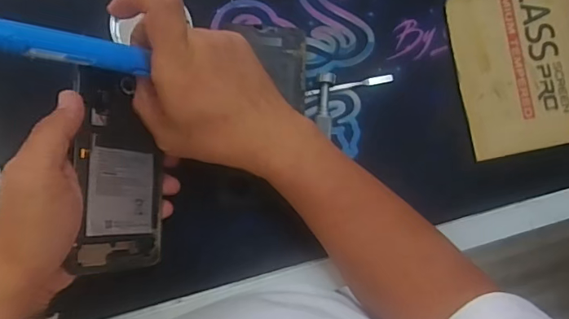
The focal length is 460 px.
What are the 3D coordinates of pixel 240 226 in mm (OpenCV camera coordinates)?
(-39, 60, 419)

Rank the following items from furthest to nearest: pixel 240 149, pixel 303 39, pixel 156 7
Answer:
pixel 303 39
pixel 240 149
pixel 156 7

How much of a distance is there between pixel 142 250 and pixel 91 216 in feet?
0.161

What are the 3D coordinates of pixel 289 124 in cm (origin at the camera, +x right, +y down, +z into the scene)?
(0.4, -2.5, 33.6)

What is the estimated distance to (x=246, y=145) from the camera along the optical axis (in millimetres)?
326

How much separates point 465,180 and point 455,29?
0.145 m

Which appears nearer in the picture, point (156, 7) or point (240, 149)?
point (156, 7)

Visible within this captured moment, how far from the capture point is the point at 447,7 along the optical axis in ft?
1.425

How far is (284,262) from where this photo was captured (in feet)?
1.372

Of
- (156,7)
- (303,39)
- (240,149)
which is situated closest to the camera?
(156,7)

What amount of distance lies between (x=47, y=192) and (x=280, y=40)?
0.234m

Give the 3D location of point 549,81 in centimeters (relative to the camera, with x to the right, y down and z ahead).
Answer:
(26.4, -7.8, 43.7)

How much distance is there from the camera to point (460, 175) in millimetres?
428

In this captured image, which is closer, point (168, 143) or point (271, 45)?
point (168, 143)

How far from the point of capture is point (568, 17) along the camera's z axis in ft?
1.441

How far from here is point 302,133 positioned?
13.31 inches

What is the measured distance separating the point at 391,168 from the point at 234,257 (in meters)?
0.168

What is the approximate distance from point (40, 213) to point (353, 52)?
28.3 centimetres

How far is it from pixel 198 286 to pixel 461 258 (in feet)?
0.753

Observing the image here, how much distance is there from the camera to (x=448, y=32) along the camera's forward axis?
1.421 ft

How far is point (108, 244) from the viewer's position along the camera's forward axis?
1.117ft

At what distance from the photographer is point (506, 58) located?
43.5cm

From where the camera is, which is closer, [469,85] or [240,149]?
[240,149]
